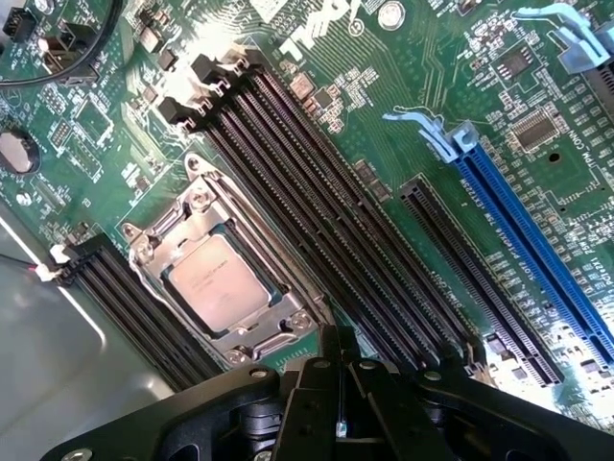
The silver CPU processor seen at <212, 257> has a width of 8.4 cm.
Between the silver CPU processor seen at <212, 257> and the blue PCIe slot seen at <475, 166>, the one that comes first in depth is the blue PCIe slot.
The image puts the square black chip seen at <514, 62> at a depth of 11.1 cm.
